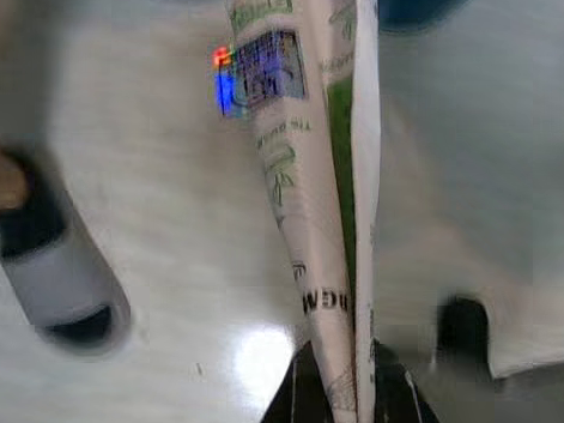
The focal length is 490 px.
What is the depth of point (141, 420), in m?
0.561
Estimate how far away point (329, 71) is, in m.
0.097
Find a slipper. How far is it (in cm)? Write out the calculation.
Position in the image: (70, 294)
Edges: (8, 278), (87, 233)
Apparent span = sqrt((87 - 8)^2 + (278 - 233)^2) = 91 px
Actual span ≈ 9.6 cm
Depth = focal length * actual span / apparent span = 490 * 9.6 / 91 = 51.7 cm
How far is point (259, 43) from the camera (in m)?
0.099
